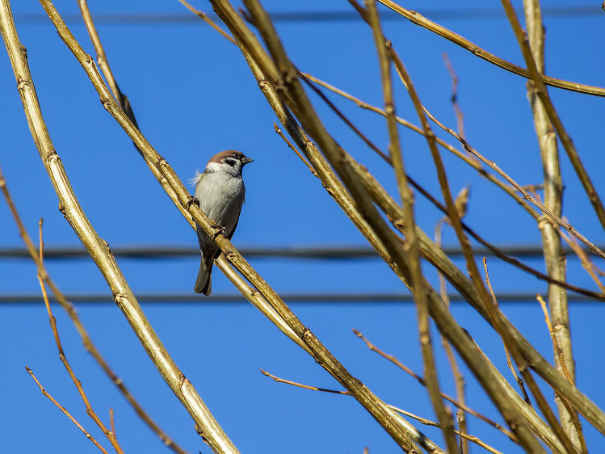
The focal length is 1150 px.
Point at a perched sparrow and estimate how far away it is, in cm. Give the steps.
Pixel: (219, 206)
Edge pixels: (201, 292), (230, 149)
Apparent span = √((230 - 201)² + (292 - 149)²) = 146 px
True span ≈ 13.0 cm
Distance from the camera = focal length · true span / apparent span = 1150 · 13.0 / 146 = 102.4 cm
